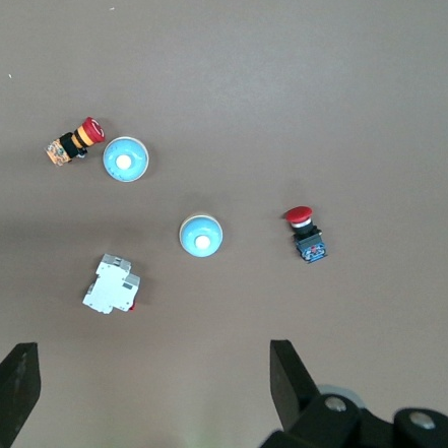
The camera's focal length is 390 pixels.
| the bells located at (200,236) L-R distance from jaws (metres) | right by 0.043 |
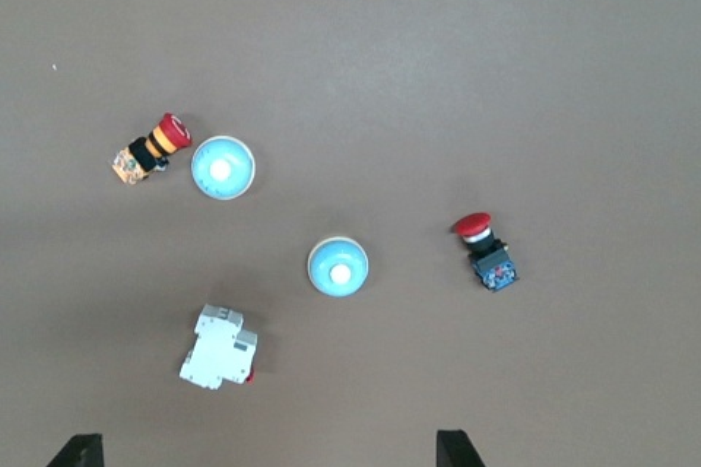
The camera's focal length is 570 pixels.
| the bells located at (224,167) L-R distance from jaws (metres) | left by 0.065 |
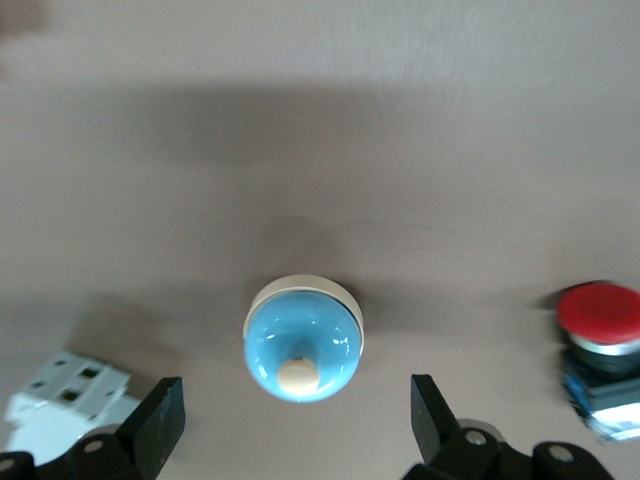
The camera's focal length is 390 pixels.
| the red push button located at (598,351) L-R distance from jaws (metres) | right by 0.136 |
